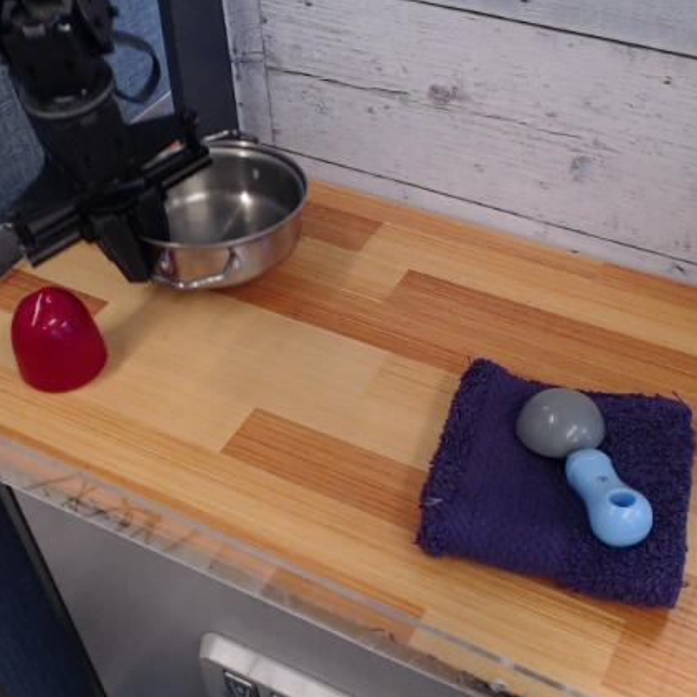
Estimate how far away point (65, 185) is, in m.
0.455
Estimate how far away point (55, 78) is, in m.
0.411
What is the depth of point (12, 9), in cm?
40.3
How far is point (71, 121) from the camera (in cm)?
41.7
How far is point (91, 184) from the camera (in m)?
0.450
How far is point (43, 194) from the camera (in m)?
0.453
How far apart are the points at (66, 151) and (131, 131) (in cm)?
4.6
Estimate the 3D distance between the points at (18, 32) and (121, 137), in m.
0.066
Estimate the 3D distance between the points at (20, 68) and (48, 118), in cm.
2.2
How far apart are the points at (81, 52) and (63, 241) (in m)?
0.097
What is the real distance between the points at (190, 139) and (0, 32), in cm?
10.9
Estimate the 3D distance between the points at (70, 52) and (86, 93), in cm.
2.0
